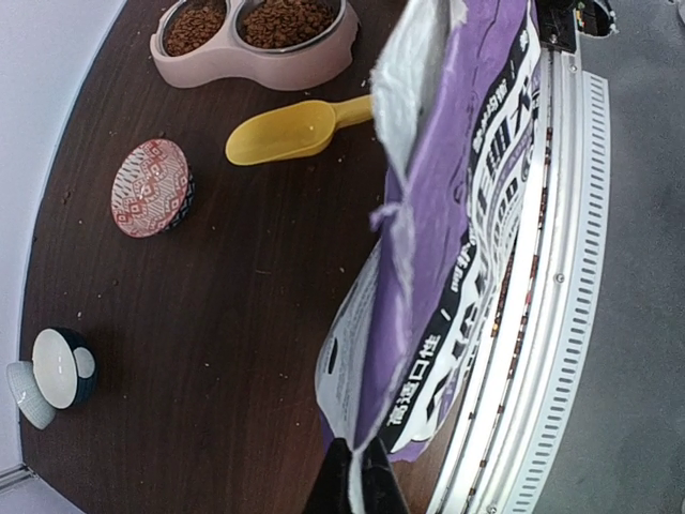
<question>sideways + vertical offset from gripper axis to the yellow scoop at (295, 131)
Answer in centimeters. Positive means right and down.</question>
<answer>-6.4, -7.0</answer>
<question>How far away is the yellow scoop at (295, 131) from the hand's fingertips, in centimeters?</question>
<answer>33.4</answer>
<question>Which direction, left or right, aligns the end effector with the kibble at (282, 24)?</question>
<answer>left</answer>
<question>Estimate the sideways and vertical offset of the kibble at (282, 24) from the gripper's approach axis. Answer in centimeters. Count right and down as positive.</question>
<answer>-8.6, -20.0</answer>
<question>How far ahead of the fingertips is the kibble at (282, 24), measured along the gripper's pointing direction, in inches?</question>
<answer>14.4</answer>
